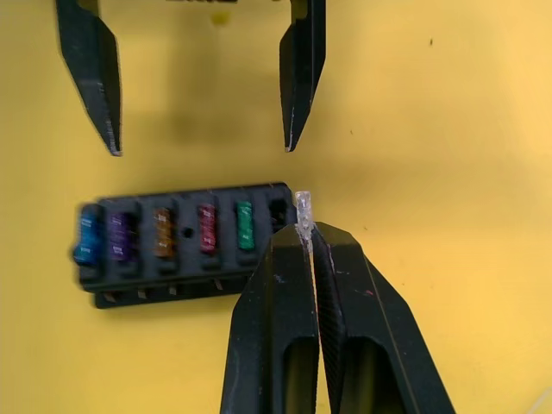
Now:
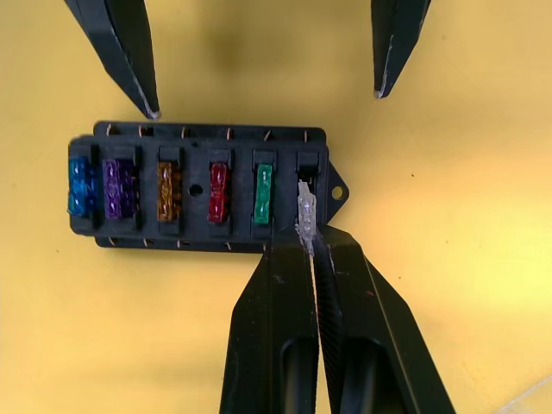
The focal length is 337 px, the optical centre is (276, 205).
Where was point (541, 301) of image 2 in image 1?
[498, 333]
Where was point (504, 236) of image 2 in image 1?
[451, 272]
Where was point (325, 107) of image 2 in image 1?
[286, 165]
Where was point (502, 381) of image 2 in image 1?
out of view
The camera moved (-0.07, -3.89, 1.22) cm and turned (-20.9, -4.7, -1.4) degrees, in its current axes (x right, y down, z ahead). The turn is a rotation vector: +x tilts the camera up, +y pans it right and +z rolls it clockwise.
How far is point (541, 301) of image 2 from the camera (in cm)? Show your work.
Match in image 1: (498, 333)
Lens distortion: too large to triangulate
Depth by eye ≈ 15.2 cm
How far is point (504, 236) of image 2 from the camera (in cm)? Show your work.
Match in image 1: (451, 272)
Lens distortion: small
Without the rotation = (451, 272) rotated by (20.9, 4.7, 1.4) degrees = (486, 153)
Shift in y = 153 - 236 = -83 px
Pixels from centre = 153 - 205 = -52 px
Depth = (focal length * move down - pixels from centre * move ahead) / shift = (337 * (-3.89) - (-52) * 1.22) / (-83) = (-1310.93 - (-63.44)) / (-83) = -1247.49 / (-83) = 15.0 cm
